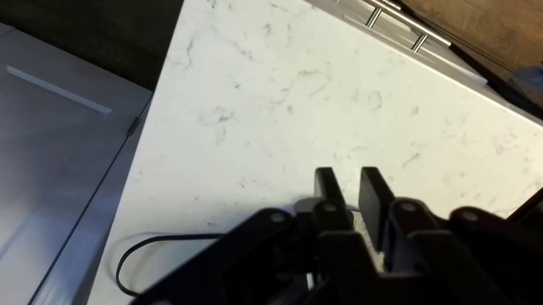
In this picture, how far from the camera is the spot at pixel (237, 81)?
A: 1.25 meters
B: 0.21 meters
C: 0.69 meters
D: 0.38 meters
D

Is the camera more than 0.6 meters away from the spot at pixel (378, 34)?
A: No
B: Yes
A

Which is further off, the spot at pixel (225, 76) or the spot at pixel (111, 50)?
A: the spot at pixel (111, 50)
B: the spot at pixel (225, 76)
A

distance camera the spot at pixel (100, 249)
A: 0.51 meters
B: 0.79 meters
B

Which of the spot at pixel (77, 47) and the spot at pixel (23, 261) is at the greater distance from the camera?
A: the spot at pixel (23, 261)
B: the spot at pixel (77, 47)
B

